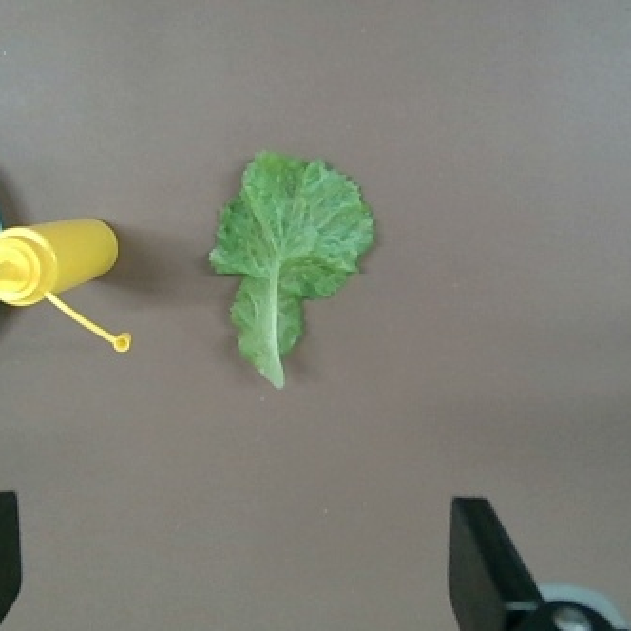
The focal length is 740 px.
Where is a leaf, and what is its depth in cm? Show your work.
Pixel: (295, 232)
Edges: (234, 322), (334, 169)
Size in the image = sqrt((334 - 234)**2 + (322 - 169)**2) = 183 px
True size ~ 13.9 cm
Distance = focal length * true size / size in the image = 740 * 13.9 / 183 = 56.2 cm
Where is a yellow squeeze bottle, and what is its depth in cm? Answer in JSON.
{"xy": [33, 263], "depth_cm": 43.5}
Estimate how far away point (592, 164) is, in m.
0.55
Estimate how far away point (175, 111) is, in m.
0.57
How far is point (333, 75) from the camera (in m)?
0.56
